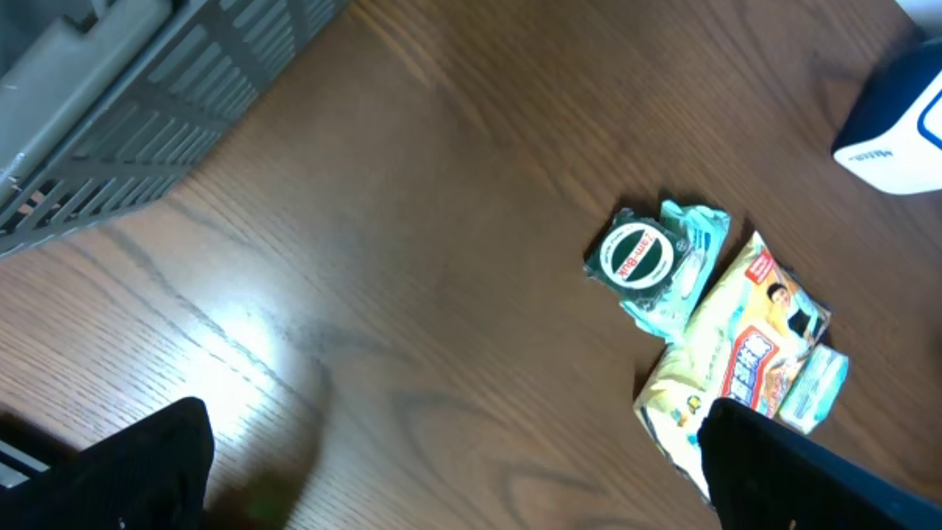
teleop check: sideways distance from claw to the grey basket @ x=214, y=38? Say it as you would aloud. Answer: Left nine centimetres
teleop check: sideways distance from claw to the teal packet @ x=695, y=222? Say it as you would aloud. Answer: Right twenty centimetres
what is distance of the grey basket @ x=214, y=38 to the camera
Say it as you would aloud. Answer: Twenty centimetres
